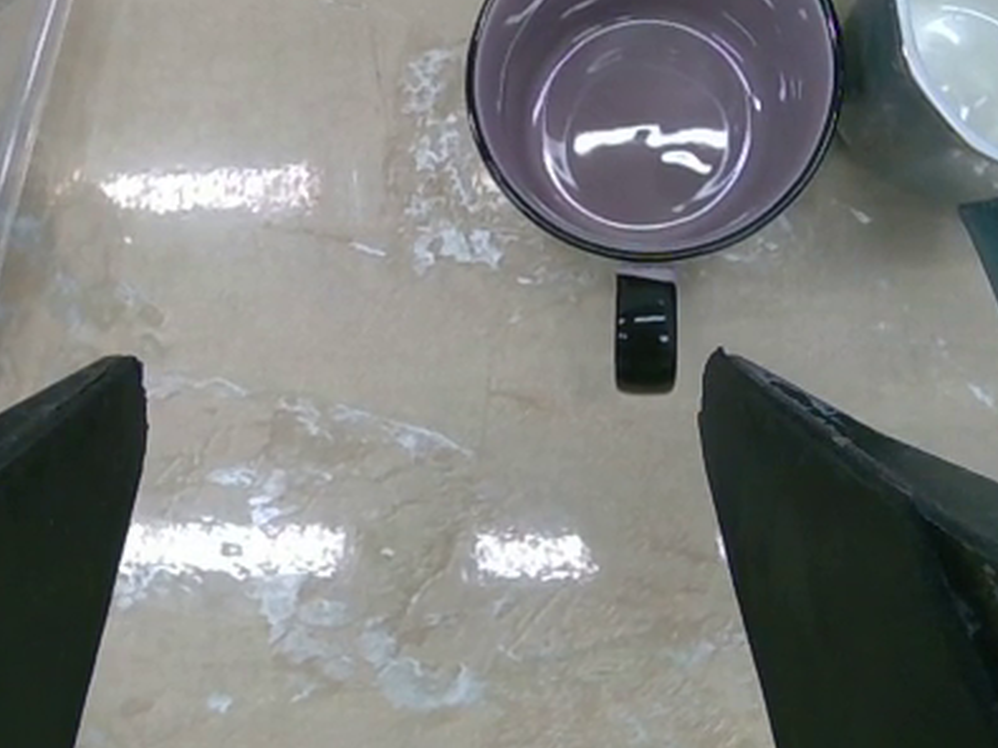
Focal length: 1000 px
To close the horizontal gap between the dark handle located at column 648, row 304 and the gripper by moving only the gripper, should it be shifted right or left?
right
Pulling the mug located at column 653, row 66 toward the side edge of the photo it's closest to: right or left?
right
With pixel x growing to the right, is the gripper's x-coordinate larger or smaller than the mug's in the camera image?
smaller
